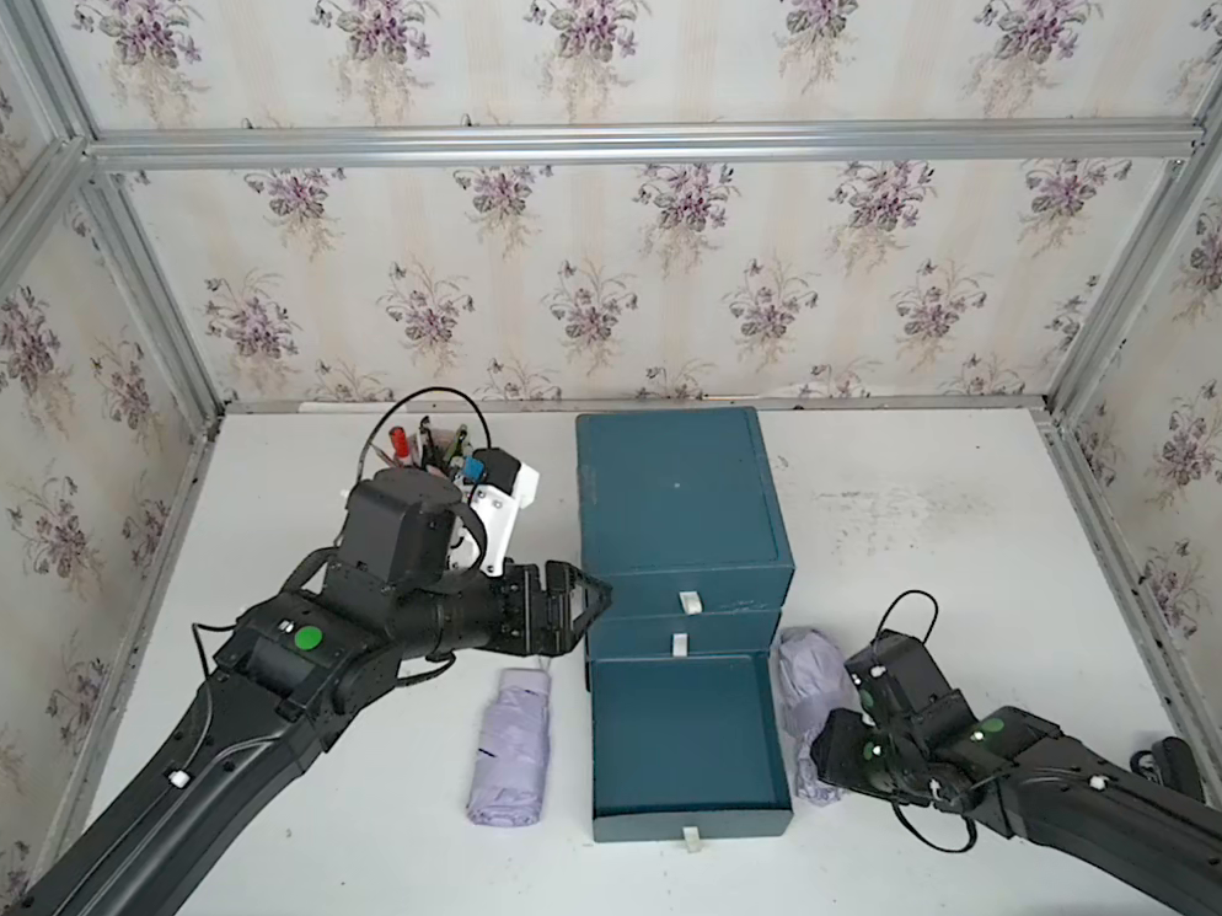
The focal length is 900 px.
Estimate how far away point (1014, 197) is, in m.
1.05
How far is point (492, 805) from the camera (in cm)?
84.8
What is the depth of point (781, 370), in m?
1.24
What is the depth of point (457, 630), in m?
0.60
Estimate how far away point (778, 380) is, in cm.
125.0
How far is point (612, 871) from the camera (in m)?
0.84
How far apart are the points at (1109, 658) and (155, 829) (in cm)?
97.0
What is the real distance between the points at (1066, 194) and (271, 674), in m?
1.01
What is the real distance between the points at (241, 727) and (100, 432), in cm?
71.0
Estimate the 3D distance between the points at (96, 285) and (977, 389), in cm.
114.6
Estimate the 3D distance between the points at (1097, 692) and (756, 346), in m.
0.58
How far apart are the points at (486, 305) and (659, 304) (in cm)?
22.3
